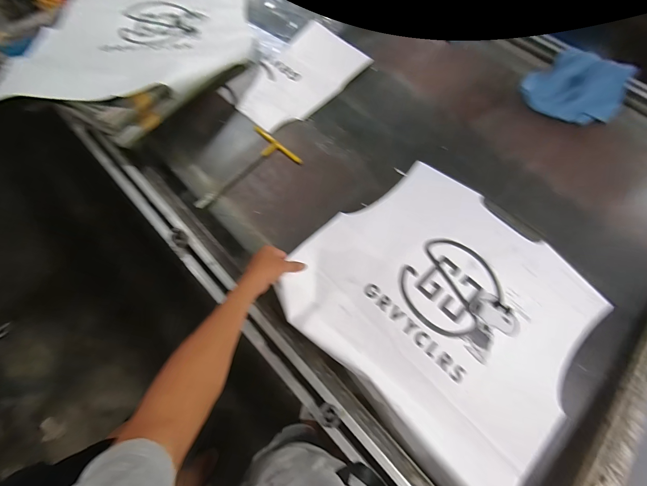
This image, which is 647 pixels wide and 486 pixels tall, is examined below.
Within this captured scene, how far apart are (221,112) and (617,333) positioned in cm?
111.2

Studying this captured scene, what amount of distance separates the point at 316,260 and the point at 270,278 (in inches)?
5.72

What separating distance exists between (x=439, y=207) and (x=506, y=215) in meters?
0.174

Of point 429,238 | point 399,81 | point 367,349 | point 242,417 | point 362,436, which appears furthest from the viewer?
point 242,417

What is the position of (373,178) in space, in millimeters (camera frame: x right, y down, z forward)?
(134, -172, 784)

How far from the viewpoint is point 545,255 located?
0.698 m

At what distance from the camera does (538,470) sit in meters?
0.532

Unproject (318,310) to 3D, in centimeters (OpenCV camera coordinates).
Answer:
(-1.1, 14.8, 64.9)

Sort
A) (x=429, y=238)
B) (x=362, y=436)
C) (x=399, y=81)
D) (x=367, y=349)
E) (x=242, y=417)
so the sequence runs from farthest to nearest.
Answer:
(x=242, y=417), (x=399, y=81), (x=429, y=238), (x=367, y=349), (x=362, y=436)

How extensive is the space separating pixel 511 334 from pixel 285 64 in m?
0.966

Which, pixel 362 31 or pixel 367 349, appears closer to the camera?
pixel 367 349

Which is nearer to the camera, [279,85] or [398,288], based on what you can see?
[398,288]

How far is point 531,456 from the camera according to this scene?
541 mm

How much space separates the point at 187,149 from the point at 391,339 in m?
0.720

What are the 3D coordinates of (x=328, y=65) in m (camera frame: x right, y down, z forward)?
(0.016, -0.555, 0.920)

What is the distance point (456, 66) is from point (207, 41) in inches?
30.84

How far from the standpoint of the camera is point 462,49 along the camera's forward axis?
0.965 meters

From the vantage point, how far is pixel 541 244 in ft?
2.327

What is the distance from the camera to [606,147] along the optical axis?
0.812 m

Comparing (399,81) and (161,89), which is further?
(399,81)

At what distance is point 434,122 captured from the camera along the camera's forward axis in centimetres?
84.3

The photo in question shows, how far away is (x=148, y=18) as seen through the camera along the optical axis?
931 mm

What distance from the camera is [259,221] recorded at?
2.466 ft
